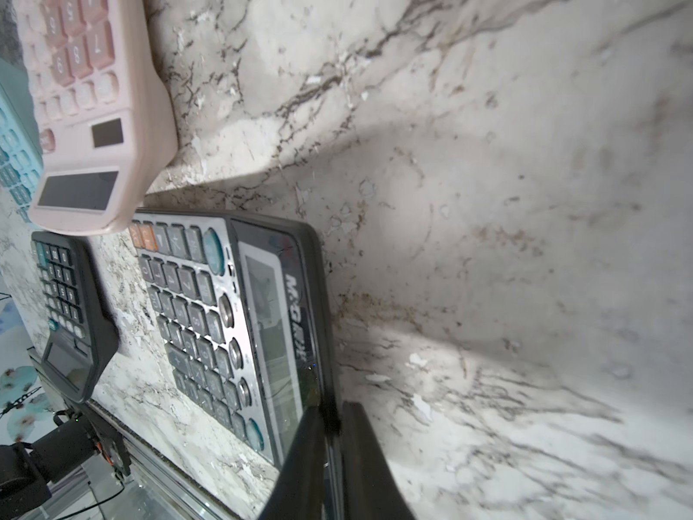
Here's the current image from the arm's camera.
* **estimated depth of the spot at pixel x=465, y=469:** 12.6 cm
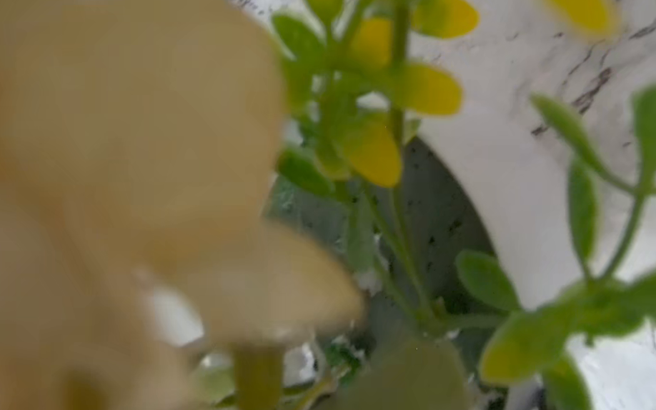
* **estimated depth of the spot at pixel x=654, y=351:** 12.8 cm
